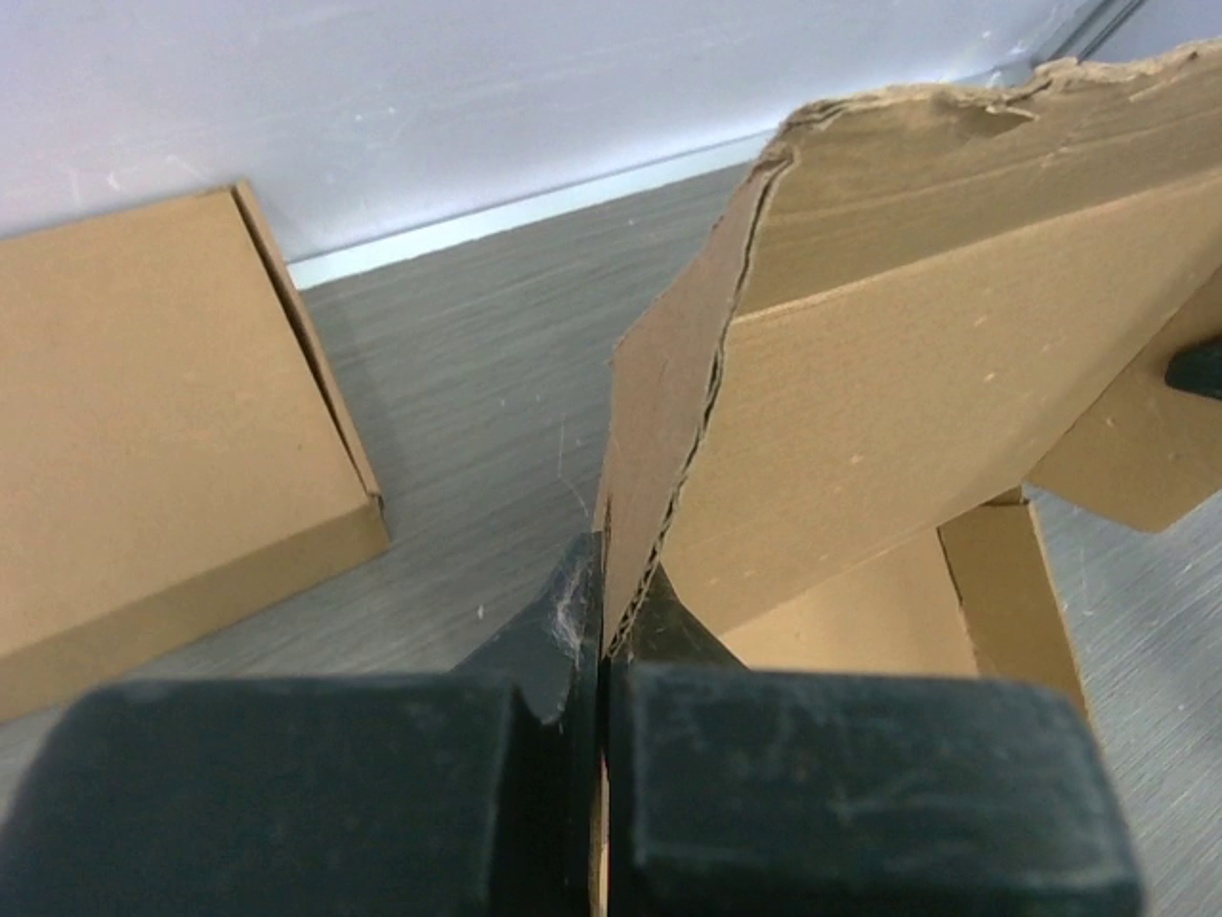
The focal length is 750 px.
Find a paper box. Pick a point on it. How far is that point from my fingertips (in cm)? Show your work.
Where the fingertips would meet: at (601, 547), depth ≈ 14.9 cm
Paper box: at (188, 482), depth ≈ 31.9 cm
Forward = object depth - fingertip depth = 31.9 - 14.9 = 17.0 cm
Right of the fingertips ≈ -18.0 cm
Down from the fingertips ≈ -0.8 cm
Straight-line distance = sqrt(forward^2 + right^2 + down^2) = sqrt(17.0^2 + (-18.0)^2 + (-0.8)^2) = 24.8 cm
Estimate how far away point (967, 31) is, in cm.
57.9
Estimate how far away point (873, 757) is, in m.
0.032
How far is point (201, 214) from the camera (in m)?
0.360
